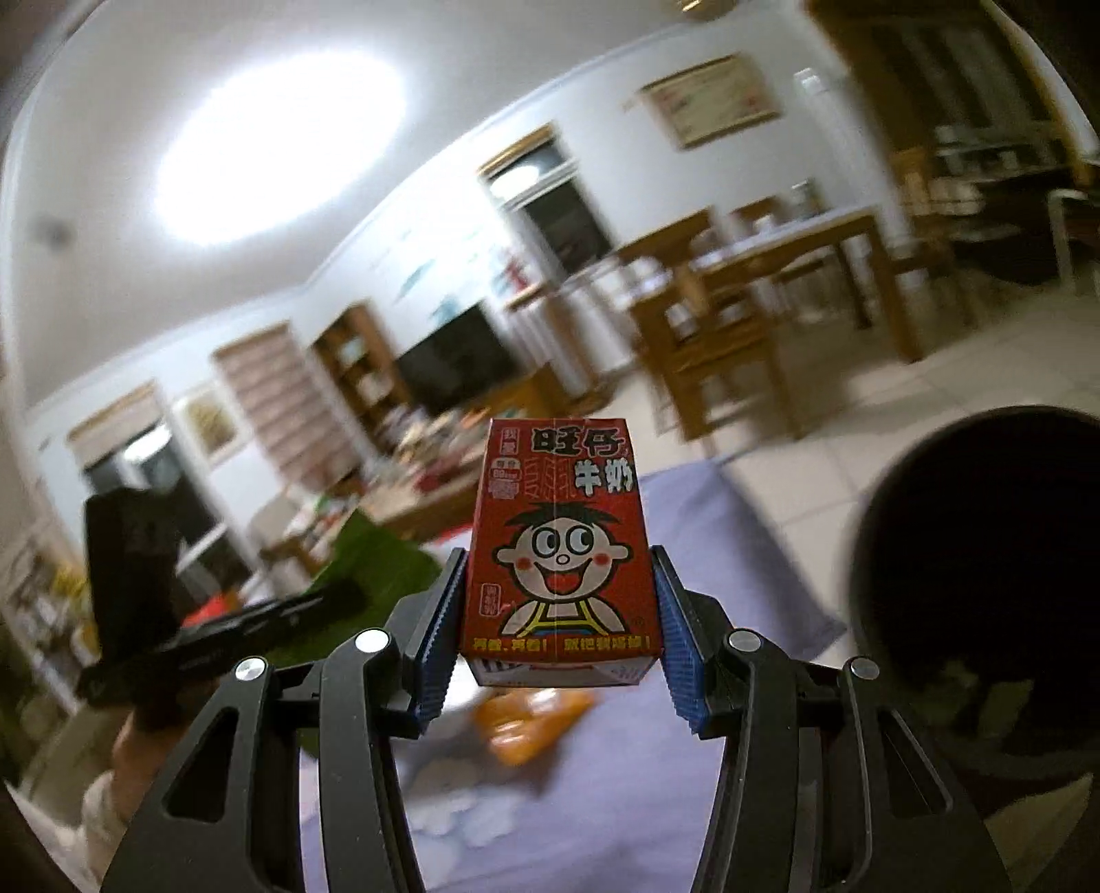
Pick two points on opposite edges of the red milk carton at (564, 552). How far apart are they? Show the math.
Physical span ≈ 4.7 cm
Endpoints: (469, 552), (650, 552)
Apparent span = 650 - 469 = 181 px
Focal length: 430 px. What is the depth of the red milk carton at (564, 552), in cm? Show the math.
Depth = focal length · physical span / apparent span = 430 · 4.7 / 181 = 11.2 cm
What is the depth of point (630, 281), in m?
1.544
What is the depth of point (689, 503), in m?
0.399
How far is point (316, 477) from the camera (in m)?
3.682
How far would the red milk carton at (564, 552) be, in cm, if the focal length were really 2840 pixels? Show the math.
Depth = focal length · physical span / apparent span = 2840 · 4.7 / 181 = 73.7 cm
